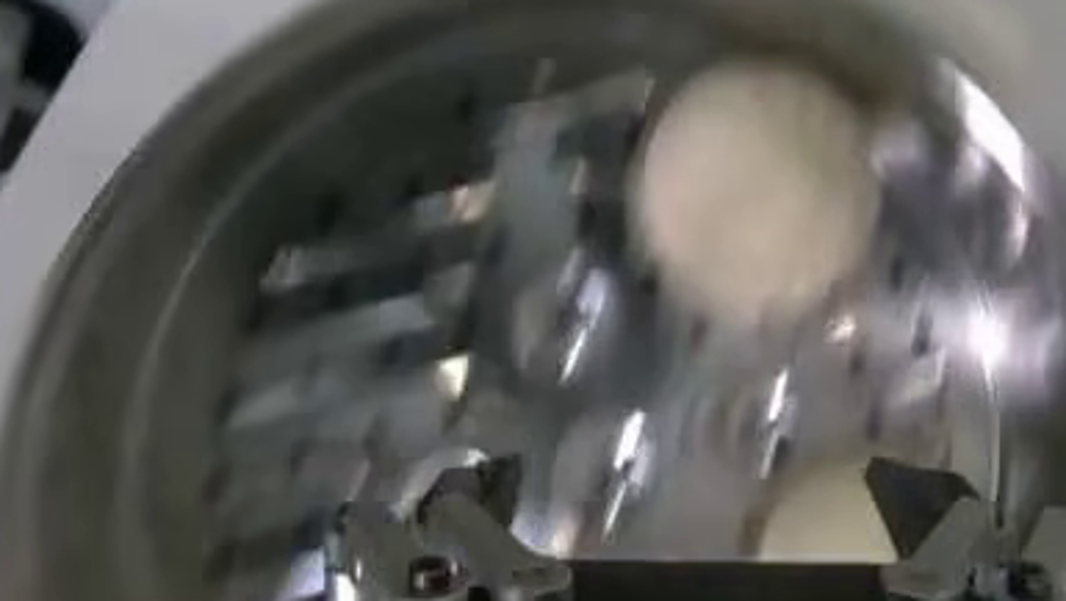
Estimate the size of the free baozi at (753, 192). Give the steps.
True size ≈ 8.3 cm
Endpoints: (659, 287), (845, 101)
Size in pixels = sqrt((845 - 659)^2 + (287 - 101)^2) = 263 px
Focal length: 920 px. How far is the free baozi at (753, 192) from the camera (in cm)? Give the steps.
Distance = focal length * true size / size in pixels = 920 * 8.3 / 263 = 29.0 cm
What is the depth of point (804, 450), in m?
0.312
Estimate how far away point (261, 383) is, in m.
0.277
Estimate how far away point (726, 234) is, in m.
0.273
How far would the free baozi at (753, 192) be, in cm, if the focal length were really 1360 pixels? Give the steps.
Distance = focal length * true size / size in pixels = 1360 * 8.3 / 263 = 42.9 cm
